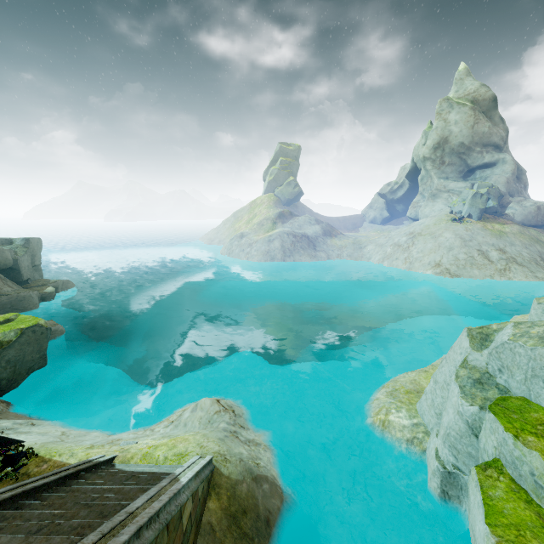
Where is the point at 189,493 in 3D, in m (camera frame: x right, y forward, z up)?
(-1.52, 5.05, -4.11)

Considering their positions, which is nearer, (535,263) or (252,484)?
(252,484)

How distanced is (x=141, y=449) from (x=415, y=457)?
28.1ft

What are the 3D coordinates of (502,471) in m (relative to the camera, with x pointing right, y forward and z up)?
(4.85, 5.71, -4.19)

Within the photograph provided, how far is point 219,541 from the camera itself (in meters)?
5.71

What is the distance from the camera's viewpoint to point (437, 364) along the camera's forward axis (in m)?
13.6

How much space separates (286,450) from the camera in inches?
375

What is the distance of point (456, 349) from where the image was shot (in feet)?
28.3

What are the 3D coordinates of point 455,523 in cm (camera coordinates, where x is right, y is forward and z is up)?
(493, 732, -676)

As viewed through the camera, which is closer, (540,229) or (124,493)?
(124,493)

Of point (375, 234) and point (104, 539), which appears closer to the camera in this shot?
point (104, 539)

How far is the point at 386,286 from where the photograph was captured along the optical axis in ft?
120

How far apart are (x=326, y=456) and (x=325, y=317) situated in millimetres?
22939

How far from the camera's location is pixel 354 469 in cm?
900

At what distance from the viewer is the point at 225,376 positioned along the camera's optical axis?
45.4ft

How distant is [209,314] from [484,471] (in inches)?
1297

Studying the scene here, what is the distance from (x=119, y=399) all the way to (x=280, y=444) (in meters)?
8.48

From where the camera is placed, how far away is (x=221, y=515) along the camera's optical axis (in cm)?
609

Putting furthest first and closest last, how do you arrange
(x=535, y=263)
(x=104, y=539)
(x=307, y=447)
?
1. (x=535, y=263)
2. (x=307, y=447)
3. (x=104, y=539)

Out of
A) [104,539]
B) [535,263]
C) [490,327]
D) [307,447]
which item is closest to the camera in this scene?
[104,539]

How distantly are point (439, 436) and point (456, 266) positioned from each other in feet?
102

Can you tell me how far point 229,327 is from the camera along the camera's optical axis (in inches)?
1329

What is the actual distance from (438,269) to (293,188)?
144ft
